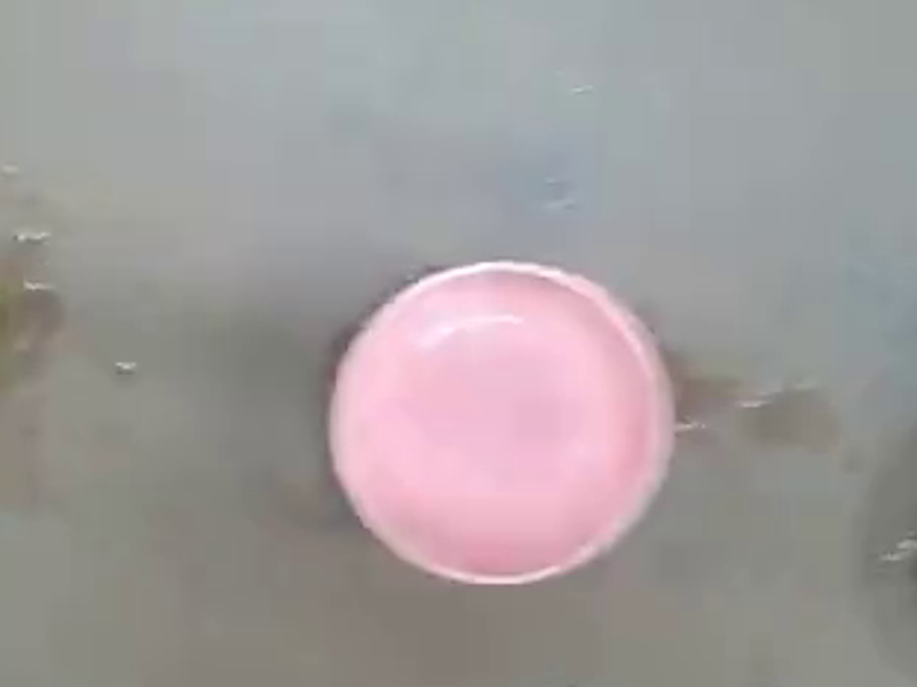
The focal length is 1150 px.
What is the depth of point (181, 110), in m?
0.503
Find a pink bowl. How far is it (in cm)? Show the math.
Pixel: (505, 396)
Opposite edges: (331, 423), (673, 423)
Apparent size = 673 - 331 = 342 px
Real size ≈ 14.4 cm
Distance from the camera = focal length × real size / apparent size = 1150 × 14.4 / 342 = 48.4 cm
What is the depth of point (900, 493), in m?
0.520
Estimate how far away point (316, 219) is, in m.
0.509
